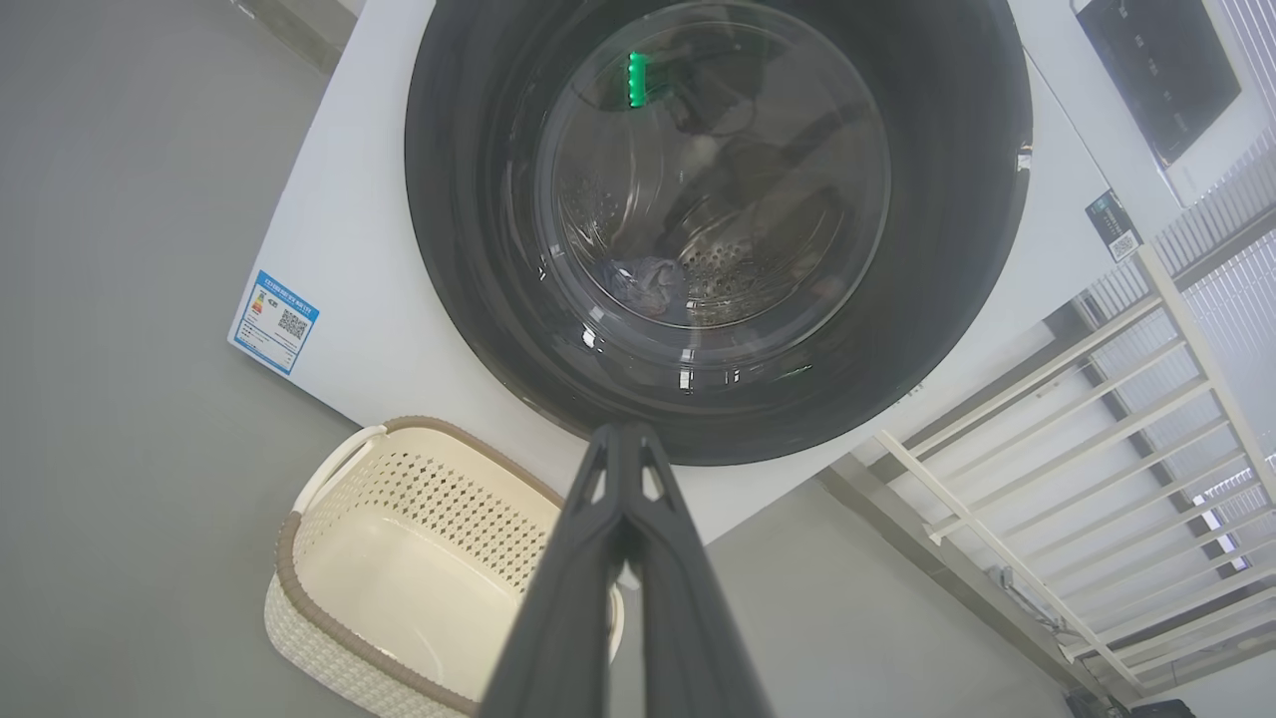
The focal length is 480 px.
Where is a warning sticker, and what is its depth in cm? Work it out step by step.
Pixel: (276, 320)
Endpoints: (244, 308), (306, 338)
Apparent span = √((306 - 244)² + (338 - 308)²) = 69 px
True span ≈ 6.9 cm
Depth = focal length × true span / apparent span = 480 × 6.9 / 69 = 48.0 cm
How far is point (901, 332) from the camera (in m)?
0.399
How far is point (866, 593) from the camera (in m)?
1.143
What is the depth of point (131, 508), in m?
0.365
